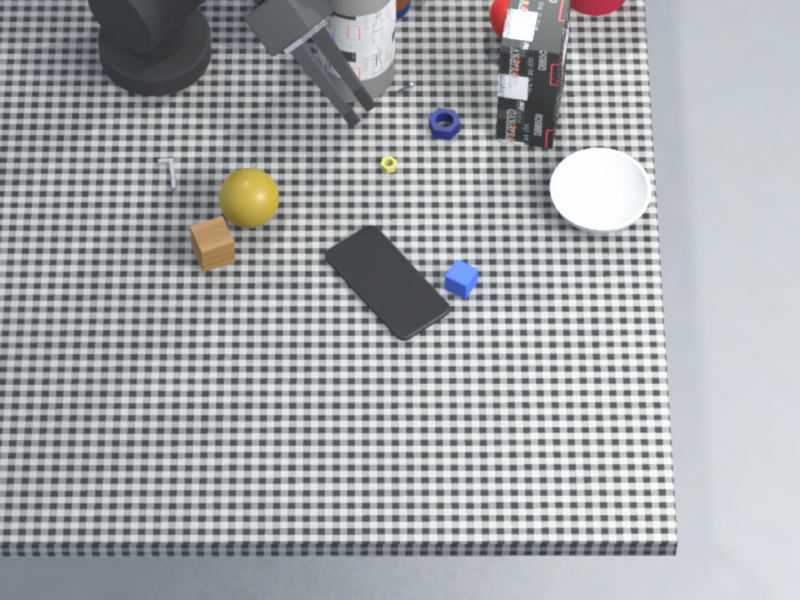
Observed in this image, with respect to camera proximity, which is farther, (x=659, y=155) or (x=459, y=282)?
(x=659, y=155)

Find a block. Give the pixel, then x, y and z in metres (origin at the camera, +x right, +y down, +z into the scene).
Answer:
[212, 244], at (-0.206, -0.061, 3.818)

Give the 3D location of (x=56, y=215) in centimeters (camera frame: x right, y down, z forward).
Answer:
(-38.4, -9.5, 388.5)

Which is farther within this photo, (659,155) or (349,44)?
(659,155)

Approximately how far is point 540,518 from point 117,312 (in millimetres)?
527

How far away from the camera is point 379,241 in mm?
3859

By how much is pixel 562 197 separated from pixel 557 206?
0.04 meters

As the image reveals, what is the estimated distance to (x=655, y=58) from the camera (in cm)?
488.4

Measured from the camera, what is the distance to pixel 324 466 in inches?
145.76

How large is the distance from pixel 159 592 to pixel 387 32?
87.8cm

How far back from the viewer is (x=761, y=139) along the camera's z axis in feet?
15.77

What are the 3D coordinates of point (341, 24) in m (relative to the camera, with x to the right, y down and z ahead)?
(-0.065, -0.307, 3.868)

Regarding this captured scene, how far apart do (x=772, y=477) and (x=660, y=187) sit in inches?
18.95

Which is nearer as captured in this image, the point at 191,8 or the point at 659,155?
the point at 191,8

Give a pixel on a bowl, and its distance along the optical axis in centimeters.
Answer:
[600,190], 390.7 centimeters

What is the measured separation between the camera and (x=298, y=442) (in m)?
3.72

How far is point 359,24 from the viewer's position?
3.86m

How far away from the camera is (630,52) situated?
402.5 centimetres

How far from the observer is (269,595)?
438.9 cm
